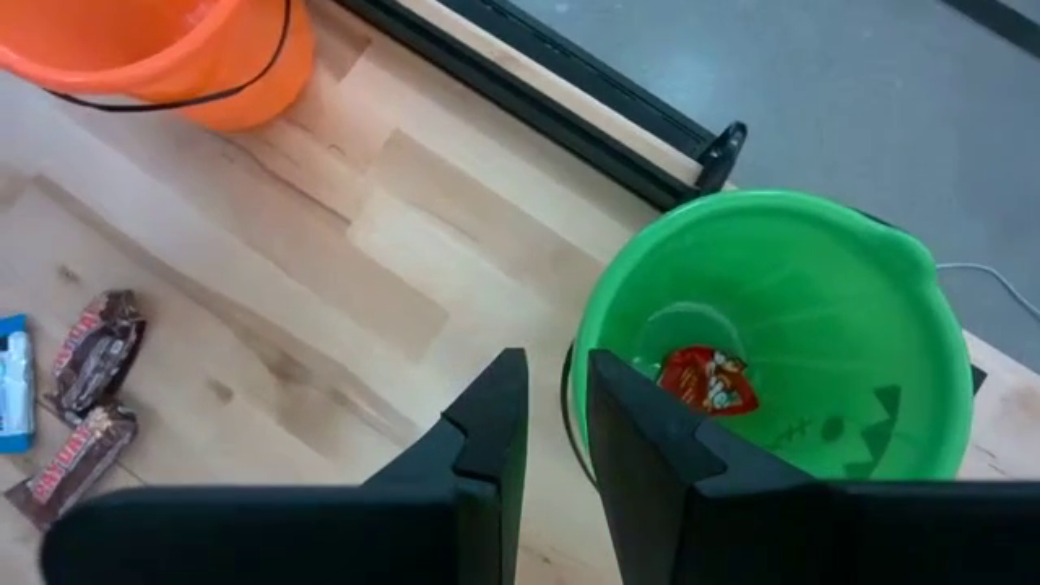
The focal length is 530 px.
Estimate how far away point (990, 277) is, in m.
1.180
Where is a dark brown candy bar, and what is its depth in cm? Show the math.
Location: (49, 493)
Edges: (62, 447), (95, 481)
Apparent size = sqrt((95 - 62)^2 + (481 - 447)^2) = 47 px
Actual size ≈ 3.1 cm
Depth = focal length * actual size / apparent size = 530 * 3.1 / 47 = 35.0 cm
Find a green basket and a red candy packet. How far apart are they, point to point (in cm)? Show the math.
Green basket: pixel (764, 275), depth ≈ 30.3 cm
Red candy packet: pixel (702, 372), depth ≈ 32.3 cm
Gap across the image ≈ 6.6 cm
Depth gap = 32.3 - 30.3 = 2.0 cm
Straight-line distance = sqrt(gap across the image^2 + depth gap^2) = sqrt(6.6^2 + 2.0^2) = 6.9 cm
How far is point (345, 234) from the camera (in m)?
0.377
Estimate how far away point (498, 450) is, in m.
0.065
